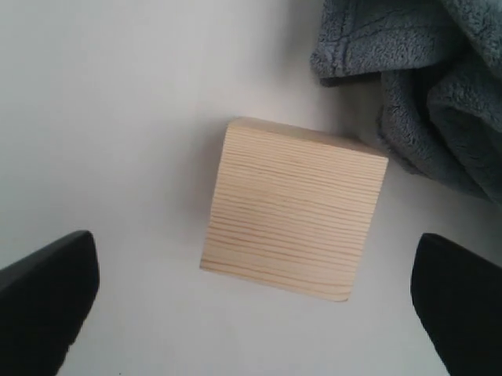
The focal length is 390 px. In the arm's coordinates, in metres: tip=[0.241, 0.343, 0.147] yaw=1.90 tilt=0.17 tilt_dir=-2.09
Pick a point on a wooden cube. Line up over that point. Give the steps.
Wooden cube: at (294, 207)
Spot straight below the gripper: (267, 207)
Offset right in the image ≈ 0.013 m
Offset up in the image ≈ 0.001 m
Image right, in the arm's axes = (cos(yaw), sin(yaw)) = (cos(1.90), sin(1.90)) = (-0.323, 0.946)
Image up, in the arm's axes = (-sin(yaw), cos(yaw)) = (-0.946, -0.323)
Move = offset right · image right + offset up · image up = 0.013 · (-0.323, 0.946) + 0.001 · (-0.946, -0.323) = (-0.005, 0.012) m
Goal = tip + move = (0.241, 0.343) + (-0.005, 0.012) = (0.236, 0.355) m
Distance to move = √((-0.005)² + 0.012²) = 0.013 m
Lined up already (within 0.02 m)? 0.013 < 0.02, so yes
